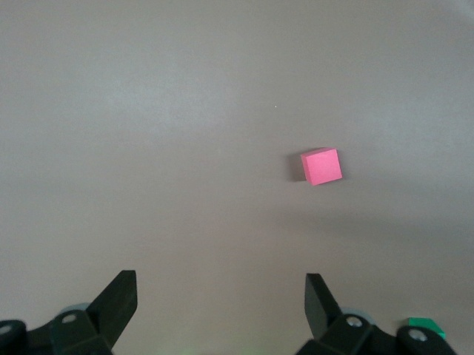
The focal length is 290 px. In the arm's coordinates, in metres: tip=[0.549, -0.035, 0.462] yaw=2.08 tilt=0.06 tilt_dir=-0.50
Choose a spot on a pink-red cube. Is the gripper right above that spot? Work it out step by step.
Pink-red cube: at (321, 166)
Where the gripper would land: (245, 183)
Error right in the image ≈ 0.151 m
Error up in the image ≈ 0.041 m
Image right, in the arm's axes = (cos(yaw), sin(yaw)) = (cos(2.08), sin(2.08)) = (-0.487, 0.873)
Image up, in the arm's axes = (-sin(yaw), cos(yaw)) = (-0.873, -0.487)
Move = error right · image right + error up · image up = 0.151 · (-0.487, 0.873) + 0.041 · (-0.873, -0.487) = (-0.109, 0.112) m
Goal = tip + move = (0.549, -0.035) + (-0.109, 0.112) = (0.440, 0.077) m
Distance to move = √((-0.109)² + 0.112²) = 0.156 m
Lined up (within 0.02 m)? 0.156 ≥ 0.02, so no
